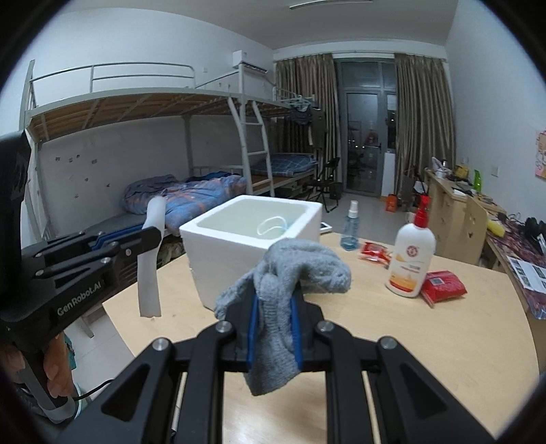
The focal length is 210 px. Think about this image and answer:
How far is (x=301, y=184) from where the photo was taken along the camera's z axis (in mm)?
3447

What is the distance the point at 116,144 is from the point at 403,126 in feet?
13.165

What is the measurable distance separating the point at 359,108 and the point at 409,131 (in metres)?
1.004

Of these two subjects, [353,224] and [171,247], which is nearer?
[353,224]

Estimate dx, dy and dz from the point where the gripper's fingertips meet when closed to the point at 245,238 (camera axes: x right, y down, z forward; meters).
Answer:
(-0.035, -0.029, 0.124)

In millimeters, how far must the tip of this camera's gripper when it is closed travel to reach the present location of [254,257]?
113

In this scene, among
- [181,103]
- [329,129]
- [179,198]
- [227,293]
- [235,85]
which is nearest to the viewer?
[227,293]

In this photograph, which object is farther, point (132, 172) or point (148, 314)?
point (132, 172)

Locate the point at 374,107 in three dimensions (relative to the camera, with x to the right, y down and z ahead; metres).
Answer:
(1.783, -2.208, 2.889)

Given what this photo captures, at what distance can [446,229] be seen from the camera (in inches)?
50.26

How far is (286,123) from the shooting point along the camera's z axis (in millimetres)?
3703

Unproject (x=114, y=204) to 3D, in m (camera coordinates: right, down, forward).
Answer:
(-1.705, -0.304, 1.751)

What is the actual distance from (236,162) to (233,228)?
3.105 m

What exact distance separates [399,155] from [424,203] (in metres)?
3.381

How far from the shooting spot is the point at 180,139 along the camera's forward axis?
2292 millimetres

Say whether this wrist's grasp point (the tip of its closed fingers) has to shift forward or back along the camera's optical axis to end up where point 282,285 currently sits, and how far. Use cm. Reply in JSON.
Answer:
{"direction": "back", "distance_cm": 2.2}

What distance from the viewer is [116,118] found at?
1.399 metres

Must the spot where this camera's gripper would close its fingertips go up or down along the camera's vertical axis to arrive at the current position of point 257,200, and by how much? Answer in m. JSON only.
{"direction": "up", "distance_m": 0.098}

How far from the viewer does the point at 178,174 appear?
2399 mm

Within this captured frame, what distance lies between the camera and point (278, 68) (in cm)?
327.3

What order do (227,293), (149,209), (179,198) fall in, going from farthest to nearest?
(179,198)
(149,209)
(227,293)

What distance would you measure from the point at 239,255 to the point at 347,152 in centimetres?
383.6

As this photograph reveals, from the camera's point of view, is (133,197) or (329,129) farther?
(329,129)

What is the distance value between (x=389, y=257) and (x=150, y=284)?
0.466 meters

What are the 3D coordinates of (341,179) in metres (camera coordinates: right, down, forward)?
(1.255, -0.974, 3.658)

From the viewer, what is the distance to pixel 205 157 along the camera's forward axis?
2.698 m

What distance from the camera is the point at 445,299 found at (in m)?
0.308
